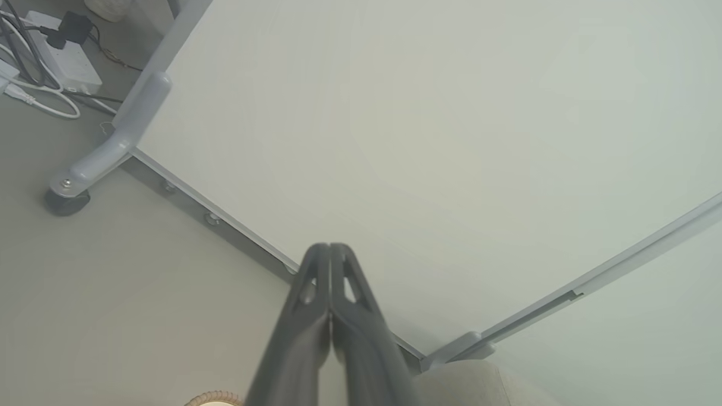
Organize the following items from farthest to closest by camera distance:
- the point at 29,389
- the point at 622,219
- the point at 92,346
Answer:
the point at 622,219 > the point at 92,346 > the point at 29,389

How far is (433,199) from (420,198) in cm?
2.6

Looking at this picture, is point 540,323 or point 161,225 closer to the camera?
point 161,225

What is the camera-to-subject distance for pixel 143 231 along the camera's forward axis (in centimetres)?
70.0

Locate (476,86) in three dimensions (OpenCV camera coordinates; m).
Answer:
(0.203, -0.205, 0.678)

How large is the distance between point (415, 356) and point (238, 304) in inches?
22.24

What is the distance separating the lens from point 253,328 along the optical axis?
0.749 metres

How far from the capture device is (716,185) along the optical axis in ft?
2.552

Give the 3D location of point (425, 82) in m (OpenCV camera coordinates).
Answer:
(0.113, -0.211, 0.673)

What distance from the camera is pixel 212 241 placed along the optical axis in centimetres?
82.7

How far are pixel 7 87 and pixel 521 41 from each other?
943mm

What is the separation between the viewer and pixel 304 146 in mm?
726

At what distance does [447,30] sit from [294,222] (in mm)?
473

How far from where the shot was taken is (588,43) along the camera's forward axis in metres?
0.644

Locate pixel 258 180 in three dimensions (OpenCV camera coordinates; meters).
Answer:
(-0.212, -0.047, 0.762)

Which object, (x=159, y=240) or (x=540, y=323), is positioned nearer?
(x=159, y=240)

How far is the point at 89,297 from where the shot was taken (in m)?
0.539

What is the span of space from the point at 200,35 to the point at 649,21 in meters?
0.738

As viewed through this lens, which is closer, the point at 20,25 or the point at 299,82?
the point at 299,82

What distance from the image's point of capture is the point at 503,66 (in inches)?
26.08

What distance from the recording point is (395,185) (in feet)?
2.543

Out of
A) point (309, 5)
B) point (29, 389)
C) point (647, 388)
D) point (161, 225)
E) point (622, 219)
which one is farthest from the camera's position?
point (647, 388)

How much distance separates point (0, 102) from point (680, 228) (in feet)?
4.663
